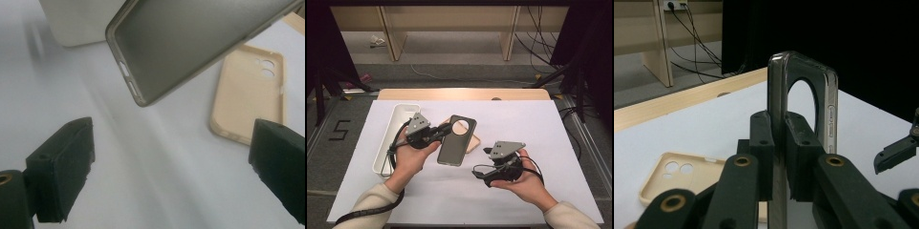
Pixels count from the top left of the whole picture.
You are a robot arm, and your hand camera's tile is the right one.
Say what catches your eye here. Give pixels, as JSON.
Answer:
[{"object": "case", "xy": [802, 110]}]

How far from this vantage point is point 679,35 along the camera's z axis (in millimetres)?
1538

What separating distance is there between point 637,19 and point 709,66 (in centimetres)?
82.0

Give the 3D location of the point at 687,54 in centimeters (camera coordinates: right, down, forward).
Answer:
(-83.2, -62.3, 212.6)

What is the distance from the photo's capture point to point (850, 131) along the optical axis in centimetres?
41.2

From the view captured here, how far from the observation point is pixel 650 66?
1827mm

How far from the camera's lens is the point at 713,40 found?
174.6 centimetres

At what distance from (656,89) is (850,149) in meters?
1.70

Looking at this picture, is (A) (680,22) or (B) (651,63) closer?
(A) (680,22)

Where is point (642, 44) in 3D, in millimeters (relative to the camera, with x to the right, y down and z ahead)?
(-880, -496, 1420)

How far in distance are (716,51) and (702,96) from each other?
5.232ft

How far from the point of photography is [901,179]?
327 mm

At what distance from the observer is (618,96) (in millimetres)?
1514

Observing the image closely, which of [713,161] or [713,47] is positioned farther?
[713,47]

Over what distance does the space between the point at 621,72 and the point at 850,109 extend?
2.06 m

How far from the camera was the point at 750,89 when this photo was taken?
0.50 meters

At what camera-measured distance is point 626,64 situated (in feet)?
6.39

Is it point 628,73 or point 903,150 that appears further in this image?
point 628,73
